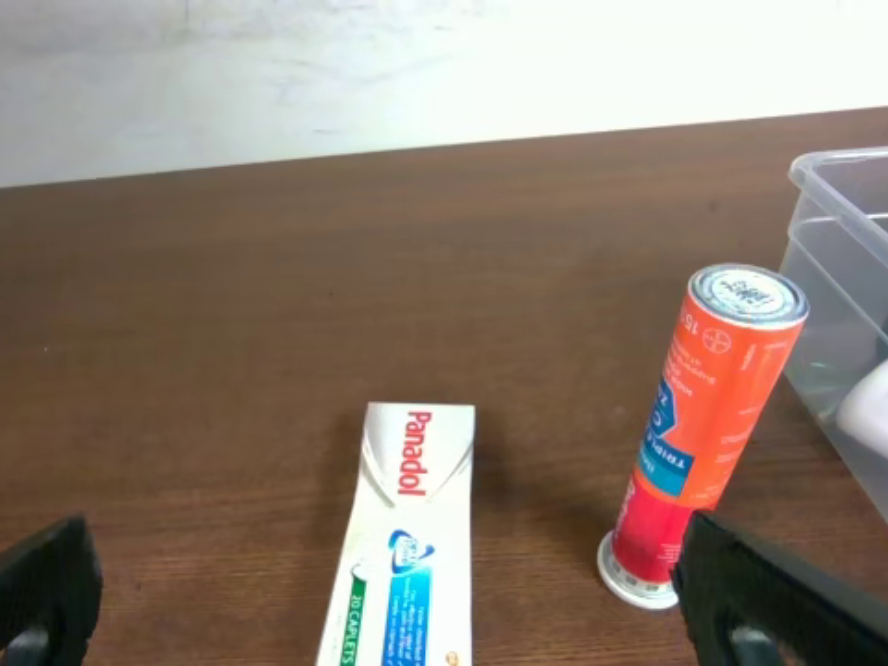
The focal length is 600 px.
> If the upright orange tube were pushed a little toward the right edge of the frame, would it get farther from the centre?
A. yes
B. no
A
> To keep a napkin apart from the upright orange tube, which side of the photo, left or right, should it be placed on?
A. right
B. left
B
